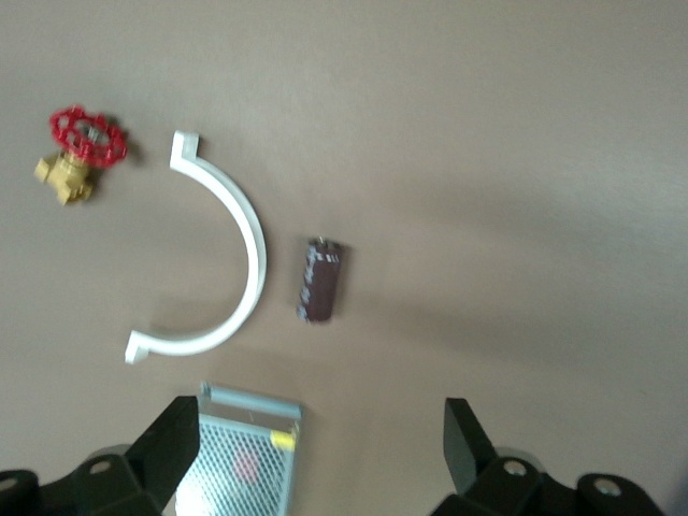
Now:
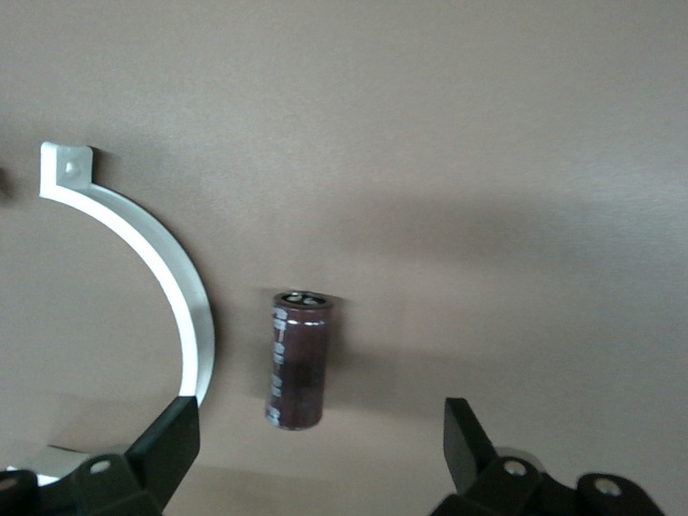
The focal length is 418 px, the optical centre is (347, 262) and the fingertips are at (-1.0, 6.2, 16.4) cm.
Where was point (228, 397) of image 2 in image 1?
[271, 303]
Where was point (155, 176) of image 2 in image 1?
[237, 157]
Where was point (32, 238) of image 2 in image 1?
[153, 191]
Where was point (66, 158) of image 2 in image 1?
[186, 141]
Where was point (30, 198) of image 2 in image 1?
[154, 165]
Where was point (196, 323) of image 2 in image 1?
[258, 253]
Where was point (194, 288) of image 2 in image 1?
[257, 232]
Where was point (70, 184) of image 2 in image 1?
[187, 158]
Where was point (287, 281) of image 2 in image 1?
[316, 232]
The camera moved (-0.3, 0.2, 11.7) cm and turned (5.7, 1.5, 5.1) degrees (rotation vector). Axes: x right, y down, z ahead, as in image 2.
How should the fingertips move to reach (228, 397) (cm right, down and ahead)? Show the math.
Same point in image 1: (271, 303)
Lens distortion: small
Corrected for the turn = (271, 303) rotated by (-5.7, -1.5, -5.1) degrees = (264, 353)
Shift in y = 353 − 397 = -44 px
Pixels from centre = 353 − 262 = 91 px
Depth = (focal length × move down − pixels from centre × move ahead) ÷ shift = (418 × 0.2 − 91 × 11.7) ÷ (-44) = (83.6 − 1064.7) ÷ (-44) = -981.1 ÷ (-44) = 22.3 cm
Right of the camera = (x − centre x) × depth ÷ focal length = (228 − 347) × 22.3 ÷ 418 = -6.3 cm
Down from the camera = (y − centre y) × depth ÷ focal length = (397 − 262) × 22.3 ÷ 418 = 7.2 cm
From the fingertips = (right, down, depth) − fingertips = (-6.3, 7.2, 22.3) − (-1.0, 6.2, 16.4) = (-5.3, 1.0, 5.9) cm
Between the fingers? no
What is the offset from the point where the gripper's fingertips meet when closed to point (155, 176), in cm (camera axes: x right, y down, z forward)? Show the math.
Same point in image 1: (237, 157)
Lens distortion: small
Corrected for the turn = (237, 157) rotated by (-5.7, -1.5, -5.1) degrees = (220, 210)
Shift in x = 220 − 155 = 65 px
Pixels from centre = 220 − 347 = -127 px
Depth = (focal length × move right − pixels from centre × move ahead) ÷ shift = (418 × (-0.3) − (-127) × 11.7) ÷ 65 = (-125.4 − (-1485.9)) ÷ 65 = 1360.5 ÷ 65 = 20.9 cm
Right of the camera = (x − centre x) × depth ÷ focal length = (155 − 347) × 20.9 ÷ 418 = -9.6 cm
Down from the camera = (y − centre y) × depth ÷ focal length = (176 − 262) × 20.9 ÷ 418 = -4.3 cm
From the fingertips = (right, down, depth) − fingertips = (-9.6, -4.3, 20.9) − (-1.0, 6.2, 16.4) = (-8.6, -10.5, 4.5) cm
Between the fingers? no
